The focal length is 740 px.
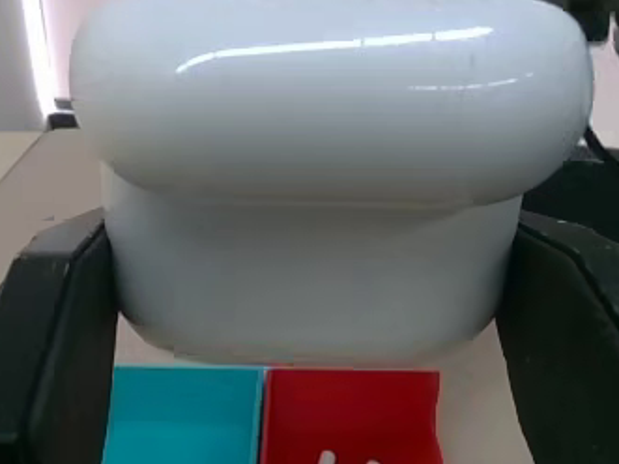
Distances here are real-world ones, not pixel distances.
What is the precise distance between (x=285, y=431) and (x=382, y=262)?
235 mm

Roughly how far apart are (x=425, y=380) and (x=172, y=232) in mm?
241

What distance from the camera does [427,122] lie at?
0.07 meters

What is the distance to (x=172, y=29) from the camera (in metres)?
0.07

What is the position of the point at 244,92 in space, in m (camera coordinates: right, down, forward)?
(-0.006, -0.014, 0.071)

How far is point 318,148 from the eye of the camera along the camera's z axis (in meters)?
0.07

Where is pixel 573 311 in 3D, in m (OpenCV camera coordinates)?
(0.027, 0.008, 0.080)

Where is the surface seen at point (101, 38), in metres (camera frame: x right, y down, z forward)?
(-0.021, -0.020, 0.073)

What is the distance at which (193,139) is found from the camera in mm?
72

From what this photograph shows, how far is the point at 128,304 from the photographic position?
0.09m

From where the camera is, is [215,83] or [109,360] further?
[109,360]

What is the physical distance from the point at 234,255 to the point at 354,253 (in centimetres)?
1.4

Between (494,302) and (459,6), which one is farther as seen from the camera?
(494,302)

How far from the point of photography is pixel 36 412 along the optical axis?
6.1 centimetres

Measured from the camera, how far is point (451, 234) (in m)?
0.09

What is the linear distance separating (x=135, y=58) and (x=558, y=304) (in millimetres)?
53

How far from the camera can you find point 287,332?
0.303ft

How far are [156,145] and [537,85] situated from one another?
1.48 inches

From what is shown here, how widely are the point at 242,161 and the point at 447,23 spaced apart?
0.080 ft

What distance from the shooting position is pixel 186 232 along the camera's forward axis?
0.280 ft
